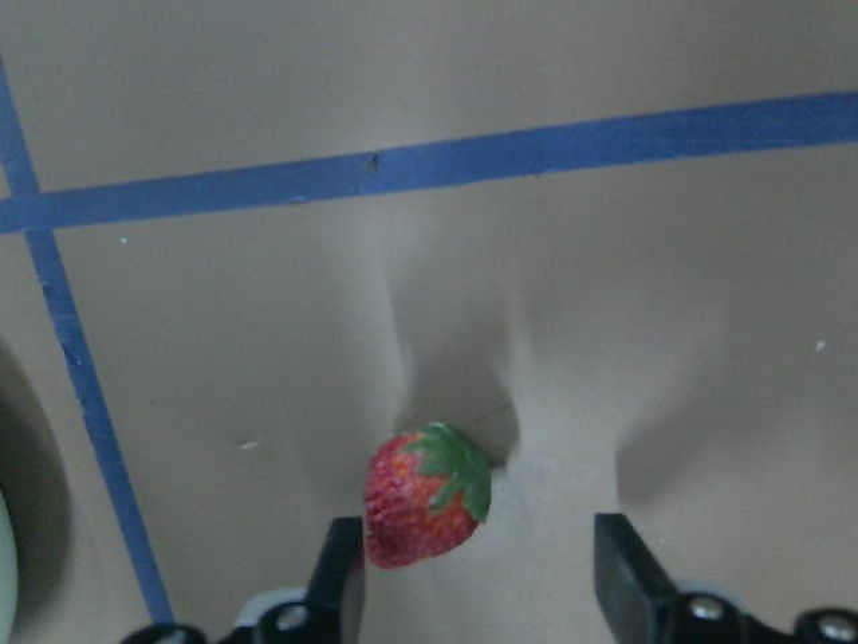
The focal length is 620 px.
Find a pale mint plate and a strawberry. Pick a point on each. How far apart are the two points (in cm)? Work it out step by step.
Pale mint plate: pixel (7, 542), depth: about 18.9 cm
Strawberry: pixel (426, 493), depth: about 14.3 cm
Offset in the image plane: about 13.1 cm
Depth offset = 18.9 - 14.3 = 4.6 cm
Straight-line distance = sqrt(offset in the image plane^2 + depth offset^2) = sqrt(13.1^2 + 4.6^2) = 13.9 cm
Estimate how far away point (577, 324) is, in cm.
14.8
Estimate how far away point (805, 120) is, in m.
0.124
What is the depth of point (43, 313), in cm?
18.2
